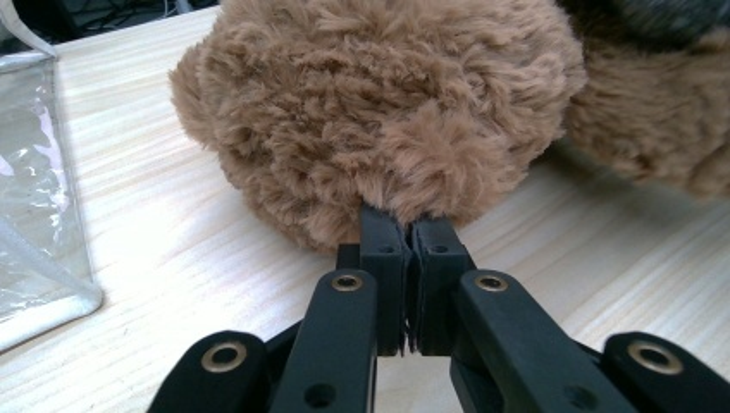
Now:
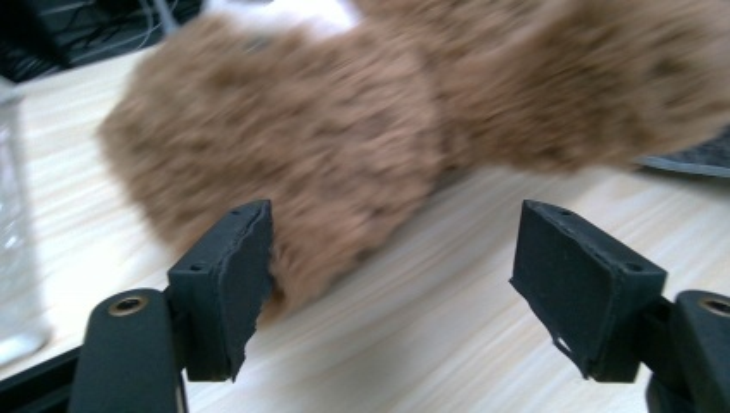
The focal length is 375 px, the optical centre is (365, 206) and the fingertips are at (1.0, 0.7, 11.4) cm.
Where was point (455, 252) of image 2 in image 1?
[536, 228]
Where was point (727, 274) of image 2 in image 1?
out of view
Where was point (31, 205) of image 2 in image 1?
[75, 163]
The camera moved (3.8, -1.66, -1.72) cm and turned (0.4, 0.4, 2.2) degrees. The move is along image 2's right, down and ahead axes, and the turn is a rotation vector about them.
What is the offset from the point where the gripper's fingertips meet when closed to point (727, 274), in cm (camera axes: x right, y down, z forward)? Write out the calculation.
Same point in image 1: out of view, so can't triangulate
Depth by eye ~ 18.6 cm
Right of the camera = (x - centre x) * depth / focal length = (727 - 365) * 18.6 / 375 = 18.0 cm
Down from the camera = (y - centre y) * depth / focal length = (274 - 206) * 18.6 / 375 = 3.4 cm
From the fingertips = (right, down, depth) - fingertips = (18.0, 3.4, 18.6) - (1.0, 0.7, 11.4) = (17.0, 2.7, 7.2) cm
Is that point where the fingertips would close? no
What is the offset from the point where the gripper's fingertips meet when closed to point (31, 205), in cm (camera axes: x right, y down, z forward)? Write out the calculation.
Same point in image 1: (75, 163)
Lens distortion: small
Corrected for the turn = (75, 163) rotated by (-0.4, -0.4, -2.2) degrees = (70, 177)
Disparity in x = 70 - 31 = 39 px
Pixels from centre = 70 - 365 = -295 px
Depth = (focal length * move right - pixels from centre * move ahead) / disparity = (375 * 3.8 - (-295) * (-1.72)) / 39 = (1425 - 507.4) / 39 = 917.6 / 39 = 23.5 cm
Right of the camera ~ -21.1 cm
Down from the camera ~ -0.1 cm
From the fingertips = (right, down, depth) - fingertips = (-21.1, -0.1, 23.5) - (1.0, 0.7, 11.4) = (-22.1, -0.8, 12.1) cm
Is that point where the fingertips would close? no
